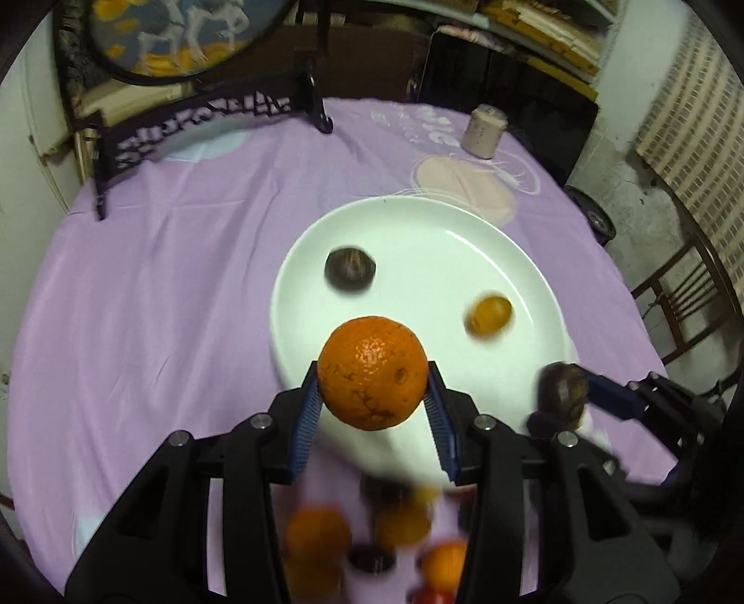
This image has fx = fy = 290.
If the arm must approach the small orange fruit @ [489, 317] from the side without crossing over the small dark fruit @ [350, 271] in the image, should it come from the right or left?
right
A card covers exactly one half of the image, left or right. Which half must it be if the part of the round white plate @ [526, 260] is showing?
left
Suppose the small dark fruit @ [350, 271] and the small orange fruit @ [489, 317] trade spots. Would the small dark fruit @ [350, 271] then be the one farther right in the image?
yes
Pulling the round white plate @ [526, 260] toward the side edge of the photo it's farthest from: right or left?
left
